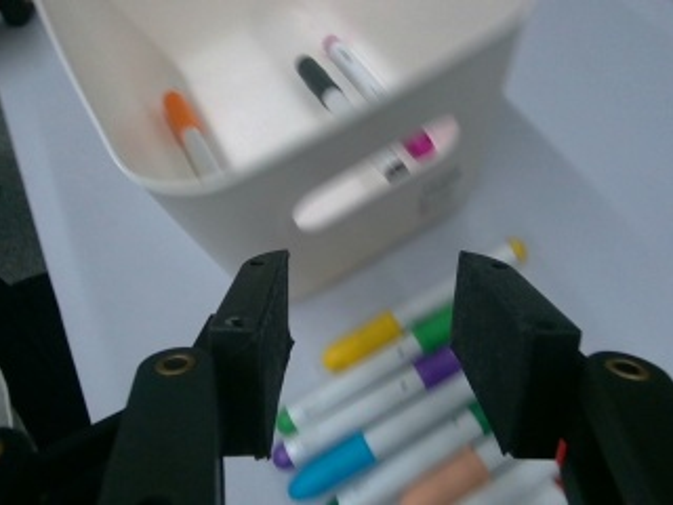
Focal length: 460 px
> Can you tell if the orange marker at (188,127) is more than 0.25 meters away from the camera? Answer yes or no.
Yes
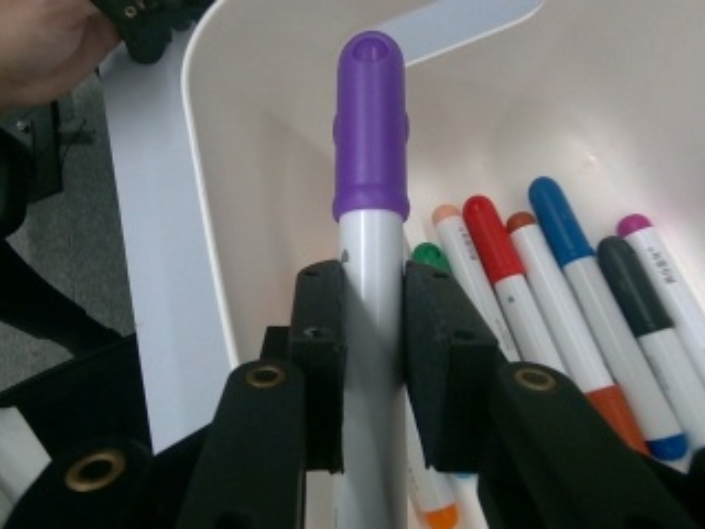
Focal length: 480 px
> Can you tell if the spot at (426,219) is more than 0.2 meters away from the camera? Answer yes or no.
Yes
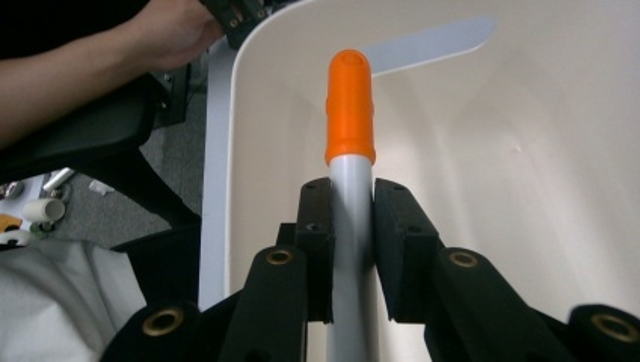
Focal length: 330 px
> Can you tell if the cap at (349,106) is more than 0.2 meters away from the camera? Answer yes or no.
No
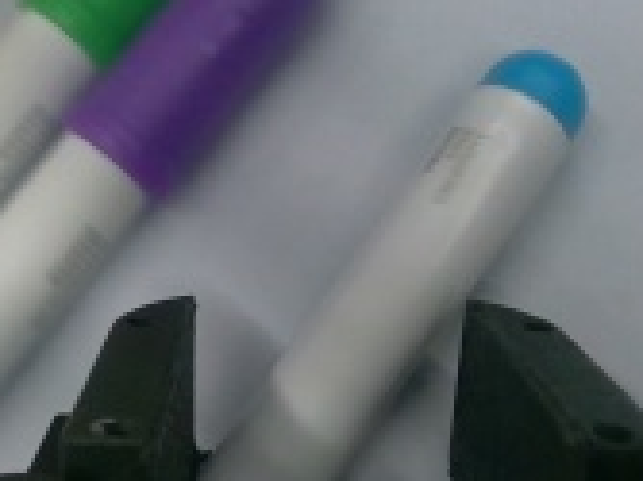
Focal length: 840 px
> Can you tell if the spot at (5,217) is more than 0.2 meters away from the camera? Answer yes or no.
No
